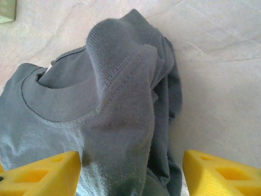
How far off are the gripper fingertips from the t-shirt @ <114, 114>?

2.9cm.

